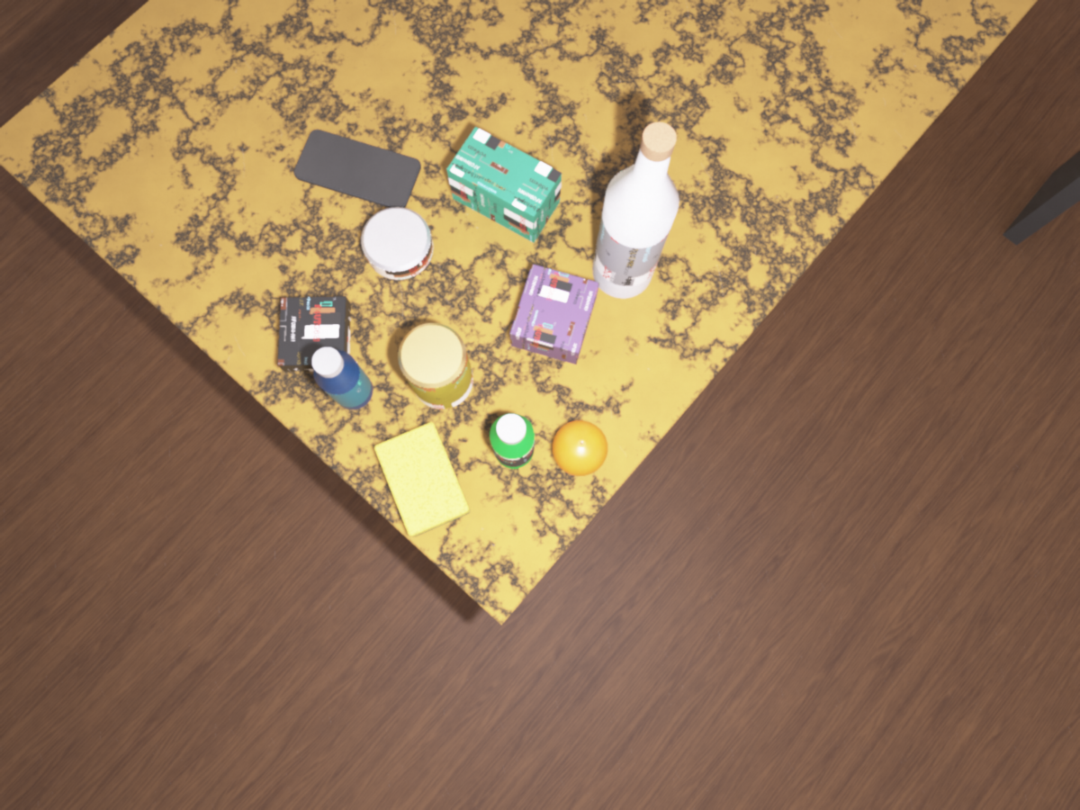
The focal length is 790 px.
1. is the spot at pixel 419,166 further away than 60 centimetres from cam
A: No
B: Yes
B: Yes
2. Along the viewing direction, how far away is the can at 397,243?
A: 96.5 centimetres
B: 201.6 centimetres
A: 96.5 centimetres
3. Is the box at 311,329 more than 210 centimetres from where the picture was taken?
A: No
B: Yes
A: No
4. Please tell me the depth of the spot at pixel 107,789 as seen from the camera.
A: 203.8 centimetres
B: 145.1 centimetres
B: 145.1 centimetres
5. Which of the spot at pixel 608,258 and the spot at pixel 256,412 is at the greater distance from the camera?
A: the spot at pixel 608,258
B: the spot at pixel 256,412
B: the spot at pixel 256,412
6. How far off is the bottle at 512,440 from whoever took this picture?
A: 82.1 centimetres
B: 51.6 centimetres
A: 82.1 centimetres
7. camera to the spot at pixel 652,461 distance pls
A: 587.9 centimetres
B: 159.7 centimetres
C: 380.8 centimetres
D: 246.6 centimetres
B: 159.7 centimetres
8. Camera distance of the spot at pixel 558,445?
A: 150.0 centimetres
B: 250.8 centimetres
C: 89.6 centimetres
C: 89.6 centimetres
